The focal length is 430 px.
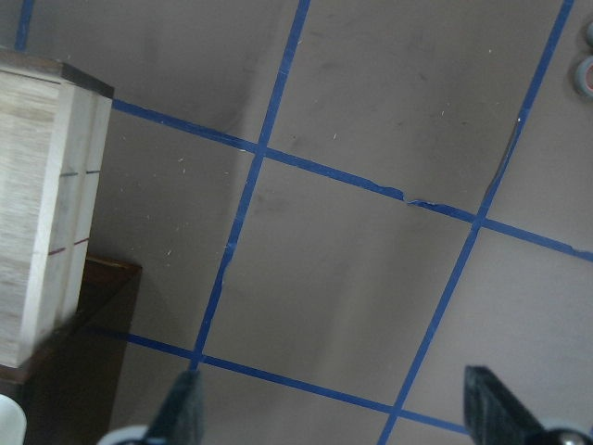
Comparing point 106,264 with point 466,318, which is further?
point 466,318

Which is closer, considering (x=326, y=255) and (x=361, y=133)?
(x=361, y=133)

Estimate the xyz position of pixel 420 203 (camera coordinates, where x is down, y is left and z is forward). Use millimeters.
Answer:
(-21, -126, 444)

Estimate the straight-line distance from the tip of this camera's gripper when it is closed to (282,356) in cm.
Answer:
33.5

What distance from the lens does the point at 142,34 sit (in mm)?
402

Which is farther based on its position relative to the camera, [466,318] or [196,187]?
[466,318]

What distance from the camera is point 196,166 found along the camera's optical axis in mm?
431

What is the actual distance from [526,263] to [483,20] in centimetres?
25.2

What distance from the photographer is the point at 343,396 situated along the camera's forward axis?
49.5 cm

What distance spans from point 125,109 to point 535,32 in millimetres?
400

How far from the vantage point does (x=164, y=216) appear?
44.2 cm

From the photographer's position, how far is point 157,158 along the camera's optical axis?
42.9 centimetres

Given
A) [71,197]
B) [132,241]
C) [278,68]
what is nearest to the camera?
[71,197]

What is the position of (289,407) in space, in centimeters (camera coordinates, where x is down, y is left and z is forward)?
(21.2, 0.9, 49.7)

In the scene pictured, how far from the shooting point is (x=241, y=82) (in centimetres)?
41.3

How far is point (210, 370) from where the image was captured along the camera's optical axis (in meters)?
0.484

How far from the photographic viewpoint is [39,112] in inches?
11.99

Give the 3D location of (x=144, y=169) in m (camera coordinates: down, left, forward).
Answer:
(-0.055, 0.154, 0.431)

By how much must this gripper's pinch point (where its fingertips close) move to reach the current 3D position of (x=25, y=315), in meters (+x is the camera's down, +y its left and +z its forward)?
(0.002, 0.188, 0.117)

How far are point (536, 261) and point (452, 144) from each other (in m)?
0.160

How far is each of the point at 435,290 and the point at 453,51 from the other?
244 millimetres

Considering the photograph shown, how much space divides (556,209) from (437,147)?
14.5cm

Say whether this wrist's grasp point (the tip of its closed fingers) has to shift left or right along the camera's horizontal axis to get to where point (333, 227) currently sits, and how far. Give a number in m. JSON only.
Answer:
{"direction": "right", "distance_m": 0.025}

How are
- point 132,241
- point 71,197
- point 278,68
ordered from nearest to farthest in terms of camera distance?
point 71,197, point 278,68, point 132,241

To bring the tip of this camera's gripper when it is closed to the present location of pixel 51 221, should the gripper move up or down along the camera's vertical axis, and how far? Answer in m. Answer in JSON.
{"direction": "up", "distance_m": 0.060}

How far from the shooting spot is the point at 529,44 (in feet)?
1.347

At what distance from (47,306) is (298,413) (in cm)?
31.7
